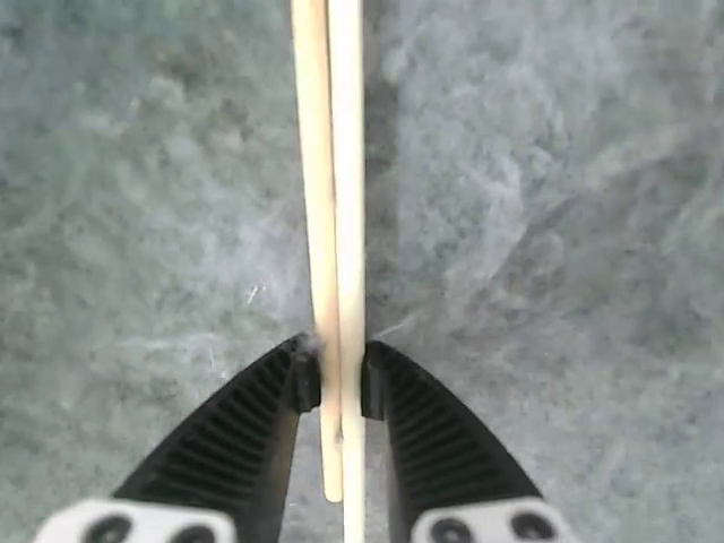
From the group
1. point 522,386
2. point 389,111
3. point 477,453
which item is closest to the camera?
point 477,453

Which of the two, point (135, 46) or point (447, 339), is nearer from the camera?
point (135, 46)

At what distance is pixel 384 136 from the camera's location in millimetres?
118

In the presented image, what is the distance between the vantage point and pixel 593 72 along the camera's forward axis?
11.1 centimetres

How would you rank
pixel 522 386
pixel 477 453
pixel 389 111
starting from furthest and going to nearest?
pixel 522 386 > pixel 389 111 > pixel 477 453

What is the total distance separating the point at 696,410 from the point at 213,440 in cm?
14.0

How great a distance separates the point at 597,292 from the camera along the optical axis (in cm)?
13.5

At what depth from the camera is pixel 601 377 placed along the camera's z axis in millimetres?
147

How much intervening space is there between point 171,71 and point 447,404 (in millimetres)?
92

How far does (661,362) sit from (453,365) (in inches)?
2.29

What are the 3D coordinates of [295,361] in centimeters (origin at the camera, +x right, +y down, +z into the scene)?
(-1.4, 2.2, 11.9)

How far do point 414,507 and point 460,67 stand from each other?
0.087 metres

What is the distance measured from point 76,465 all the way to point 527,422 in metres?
0.141

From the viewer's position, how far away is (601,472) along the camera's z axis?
16.3cm

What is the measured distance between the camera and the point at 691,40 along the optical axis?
0.108m

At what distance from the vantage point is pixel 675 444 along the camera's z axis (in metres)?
0.158

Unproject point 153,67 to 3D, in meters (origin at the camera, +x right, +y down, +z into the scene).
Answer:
(-0.044, -0.043, 0.111)

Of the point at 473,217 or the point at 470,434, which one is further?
the point at 473,217

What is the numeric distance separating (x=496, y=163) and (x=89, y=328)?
4.50 inches

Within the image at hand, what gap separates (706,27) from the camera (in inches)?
4.21

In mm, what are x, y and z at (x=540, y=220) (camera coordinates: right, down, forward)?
(45, -12, 126)

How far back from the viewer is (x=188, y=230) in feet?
0.418
